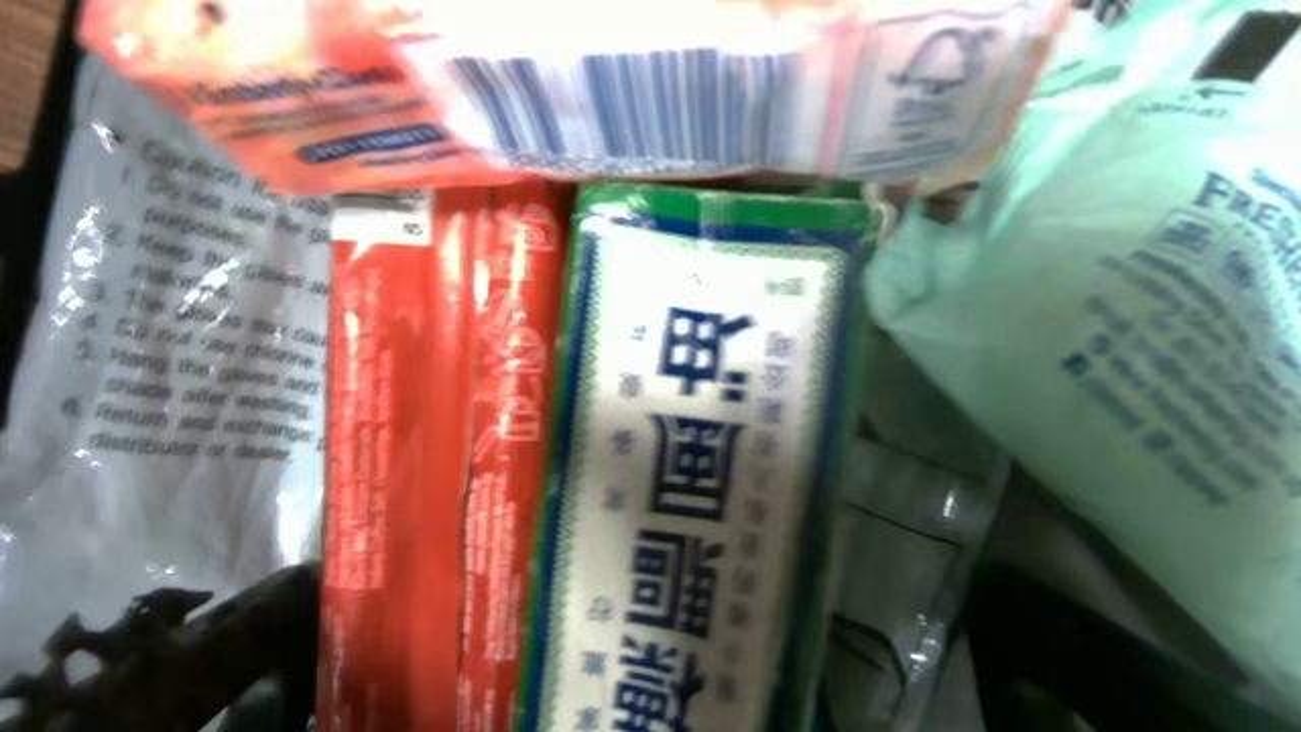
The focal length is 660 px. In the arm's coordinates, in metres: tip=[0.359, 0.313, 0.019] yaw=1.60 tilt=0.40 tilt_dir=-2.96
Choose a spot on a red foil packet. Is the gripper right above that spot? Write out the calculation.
Red foil packet: pixel (425, 468)
Spot straight below the gripper: (645, 600)
Offset right in the image ≈ -0.024 m
Offset up in the image ≈ 0.024 m
Image right, in the arm's axes = (cos(yaw), sin(yaw)) = (cos(1.60), sin(1.60)) = (-0.029, 1.000)
Image up, in the arm's axes = (-sin(yaw), cos(yaw)) = (-1.000, -0.029)
Move = offset right × image right + offset up × image up = -0.024 × (-0.029, 1.000) + 0.024 × (-1.000, -0.029) = (-0.023, -0.025) m
Target = tip + move = (0.359, 0.313) + (-0.023, -0.025) = (0.336, 0.288) m
Distance to move = √((-0.023)² + (-0.025)²) = 0.034 m
Lined up (within 0.02 m)? 0.034 ≥ 0.02, so no
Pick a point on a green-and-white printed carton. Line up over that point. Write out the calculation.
Green-and-white printed carton: pixel (692, 468)
Spot straight below the gripper: (645, 600)
Offset right in the image ≈ 0.006 m
Offset up in the image ≈ 0.027 m
Image right, in the arm's axes = (cos(yaw), sin(yaw)) = (cos(1.60), sin(1.60)) = (-0.029, 1.000)
Image up, in the arm's axes = (-sin(yaw), cos(yaw)) = (-1.000, -0.029)
Move = offset right × image right + offset up × image up = 0.006 × (-0.029, 1.000) + 0.027 × (-1.000, -0.029) = (-0.027, 0.005) m
Target = tip + move = (0.359, 0.313) + (-0.027, 0.005) = (0.332, 0.318) m
Distance to move = √((-0.027)² + 0.005²) = 0.027 m
Already lined up (within 0.02 m)? 0.027 ≥ 0.02, so no
